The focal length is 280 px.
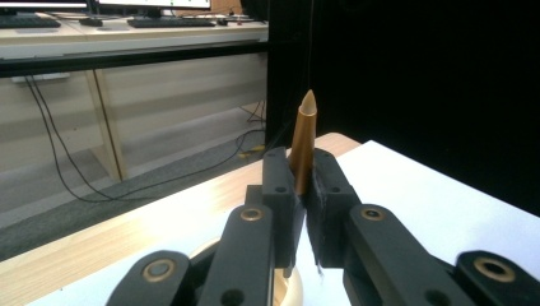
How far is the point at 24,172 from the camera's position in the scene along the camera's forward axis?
116.4 centimetres

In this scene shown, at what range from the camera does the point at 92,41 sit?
1.045m

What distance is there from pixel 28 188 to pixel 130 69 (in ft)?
2.227

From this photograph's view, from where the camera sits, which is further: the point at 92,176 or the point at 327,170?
the point at 92,176

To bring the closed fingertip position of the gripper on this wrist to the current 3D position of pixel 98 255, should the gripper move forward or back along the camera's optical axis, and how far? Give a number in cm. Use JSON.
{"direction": "forward", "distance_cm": 23.3}

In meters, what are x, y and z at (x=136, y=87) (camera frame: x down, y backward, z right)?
(-0.309, -1.301, -0.627)

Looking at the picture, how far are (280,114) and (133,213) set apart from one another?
3.896 feet

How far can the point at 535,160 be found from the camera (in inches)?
35.51

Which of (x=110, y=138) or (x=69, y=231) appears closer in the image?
(x=69, y=231)

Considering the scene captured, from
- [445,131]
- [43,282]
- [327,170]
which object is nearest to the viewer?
[327,170]

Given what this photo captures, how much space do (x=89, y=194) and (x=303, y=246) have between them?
1.375 m

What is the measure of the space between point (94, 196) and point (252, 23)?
4.376ft

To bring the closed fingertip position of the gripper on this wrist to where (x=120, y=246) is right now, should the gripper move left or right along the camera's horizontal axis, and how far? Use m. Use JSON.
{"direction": "left", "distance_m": 0.205}

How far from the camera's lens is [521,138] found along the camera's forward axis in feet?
2.978

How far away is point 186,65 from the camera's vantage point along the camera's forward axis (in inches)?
56.38

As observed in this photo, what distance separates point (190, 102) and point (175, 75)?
0.177 meters

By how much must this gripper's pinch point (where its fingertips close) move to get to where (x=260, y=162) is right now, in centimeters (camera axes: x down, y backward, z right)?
(1.3, -44.1, -2.8)

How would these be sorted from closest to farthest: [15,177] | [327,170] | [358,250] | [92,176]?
[358,250], [327,170], [15,177], [92,176]

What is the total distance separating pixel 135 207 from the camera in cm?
131.9

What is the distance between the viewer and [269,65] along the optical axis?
132.8 cm

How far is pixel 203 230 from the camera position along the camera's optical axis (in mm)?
370

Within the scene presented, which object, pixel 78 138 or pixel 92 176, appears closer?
pixel 78 138

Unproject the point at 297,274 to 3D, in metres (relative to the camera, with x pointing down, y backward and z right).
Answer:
(0.097, -0.219, 0.023)

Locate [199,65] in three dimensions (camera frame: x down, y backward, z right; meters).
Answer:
(-0.470, -1.488, -0.378)

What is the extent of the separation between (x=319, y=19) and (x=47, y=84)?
1.179 metres

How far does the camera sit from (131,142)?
5.145 ft

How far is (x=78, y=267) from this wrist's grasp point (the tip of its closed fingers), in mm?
350
